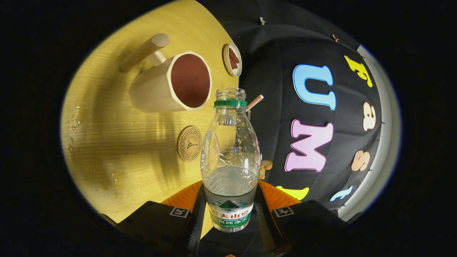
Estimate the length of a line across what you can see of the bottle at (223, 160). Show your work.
Physical span ~ 5.6 cm
Edge pixels: (200, 160), (260, 160)
Apparent span = 260 - 200 = 60 px
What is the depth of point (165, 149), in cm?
19.6
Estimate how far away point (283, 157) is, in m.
0.655
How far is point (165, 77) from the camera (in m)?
0.079
